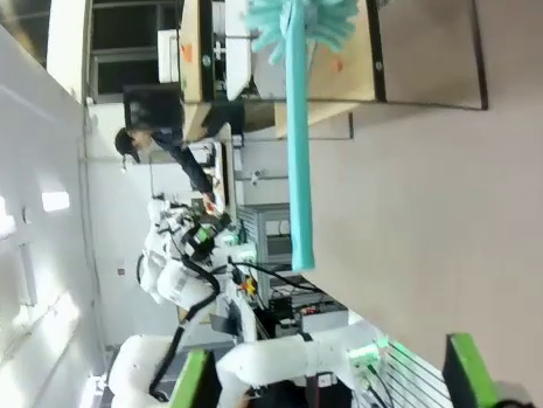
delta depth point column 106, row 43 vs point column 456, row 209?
497 centimetres
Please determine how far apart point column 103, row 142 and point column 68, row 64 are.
125 centimetres
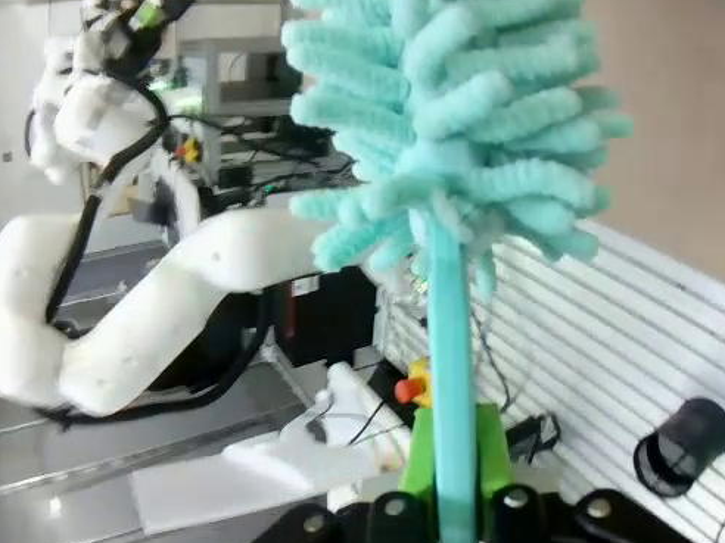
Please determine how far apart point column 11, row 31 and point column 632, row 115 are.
575 centimetres
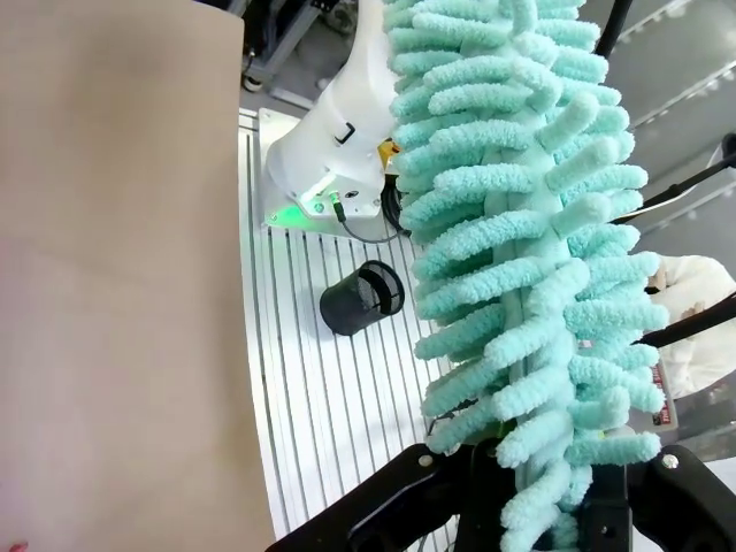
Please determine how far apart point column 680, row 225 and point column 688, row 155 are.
47 centimetres
